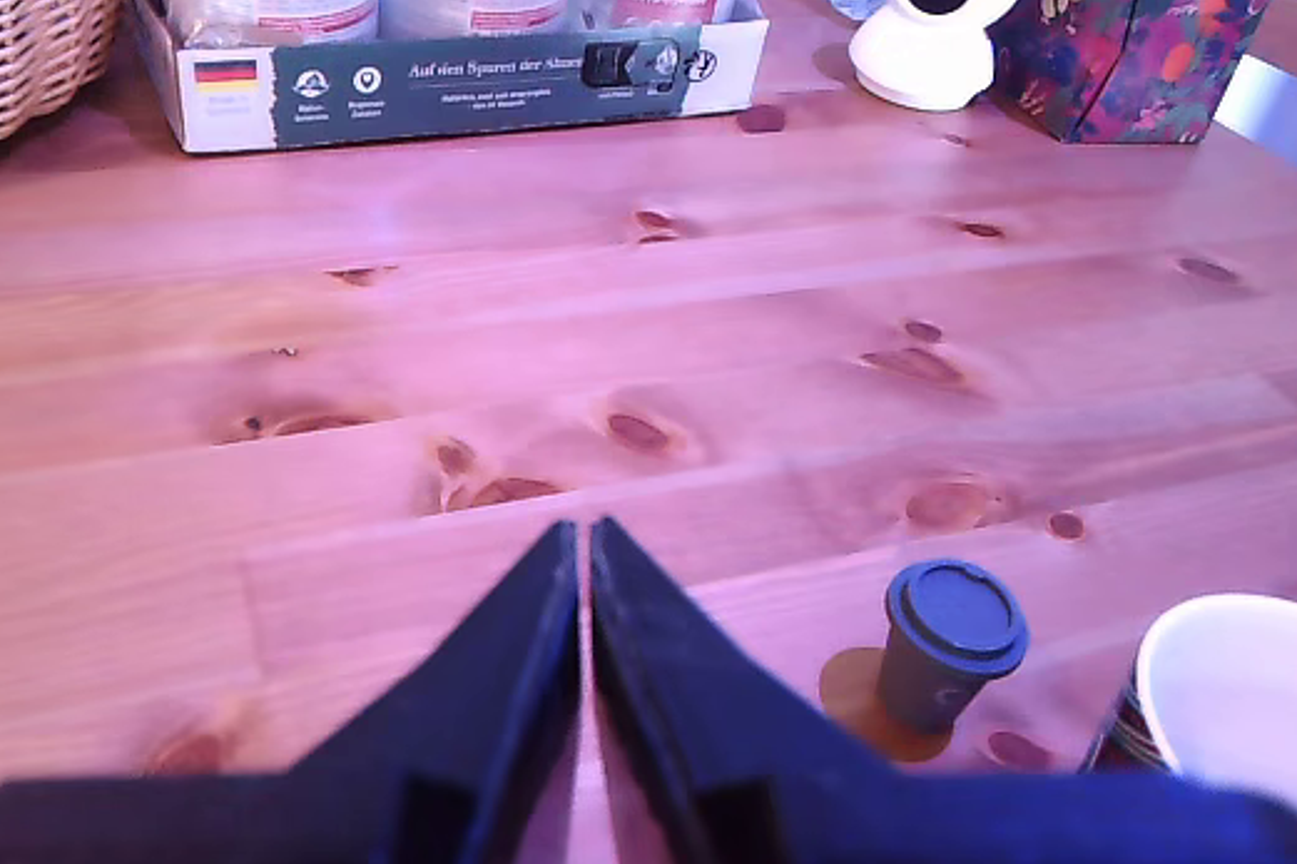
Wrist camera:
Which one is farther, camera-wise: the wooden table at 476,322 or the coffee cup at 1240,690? The wooden table sits farther back.
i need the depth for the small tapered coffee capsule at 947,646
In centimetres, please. I'd say 29.5 cm.
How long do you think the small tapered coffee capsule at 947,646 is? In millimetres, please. I make the small tapered coffee capsule at 947,646 about 48 mm.
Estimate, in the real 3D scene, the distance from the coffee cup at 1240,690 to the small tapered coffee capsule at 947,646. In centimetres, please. Roughly 6.8 cm in a straight line.
